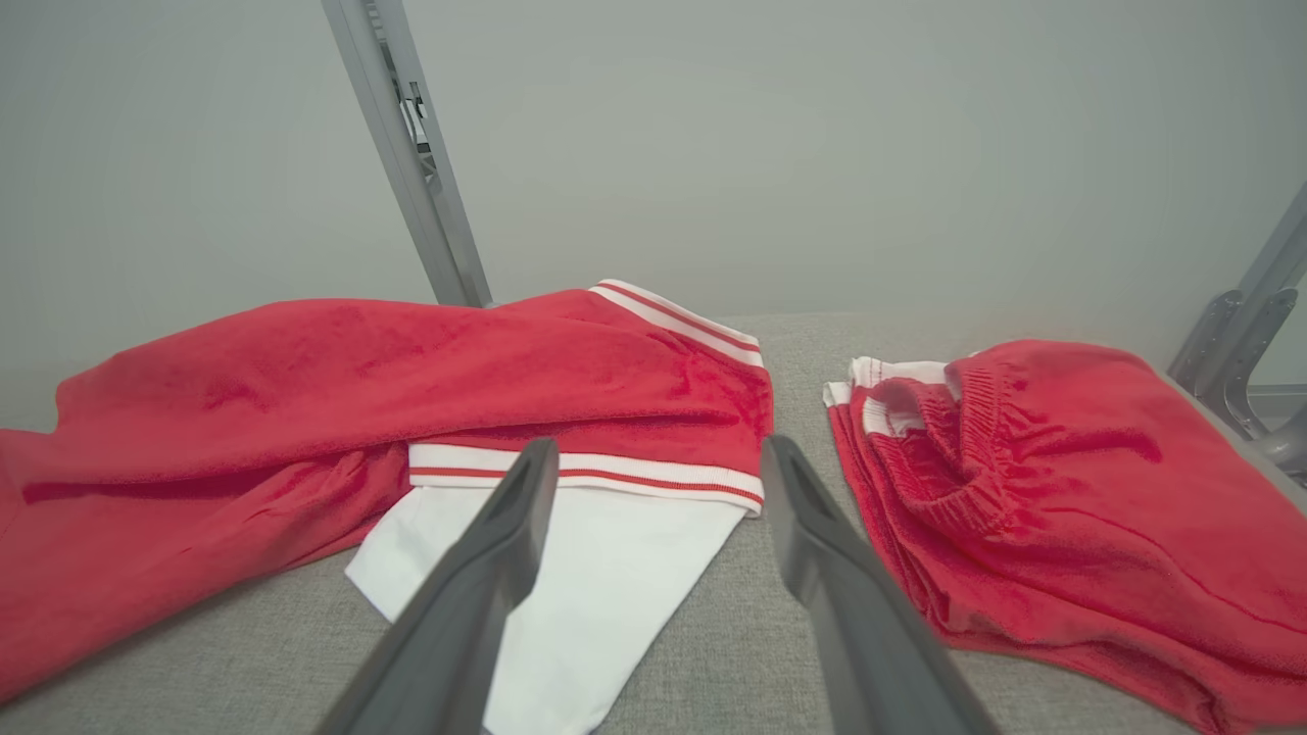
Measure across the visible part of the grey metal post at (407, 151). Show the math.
Real span ≈ 7.5 cm
Endpoints: (382, 161), (442, 139)
Span in the image = sqrt((442 - 382)^2 + (161 - 139)^2) = 64 px
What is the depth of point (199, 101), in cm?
53.7
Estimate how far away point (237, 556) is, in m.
0.200
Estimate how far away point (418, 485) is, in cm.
22.1
